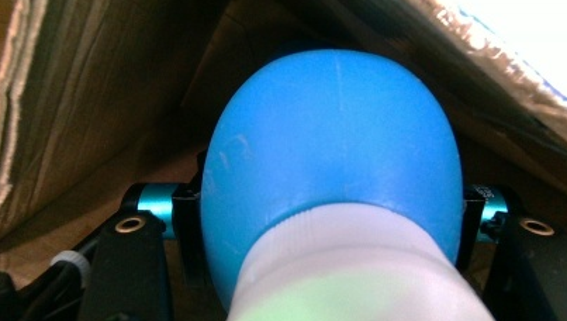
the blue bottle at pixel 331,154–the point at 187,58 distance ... 125 mm
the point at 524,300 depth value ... 68 mm
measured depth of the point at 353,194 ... 74 mm
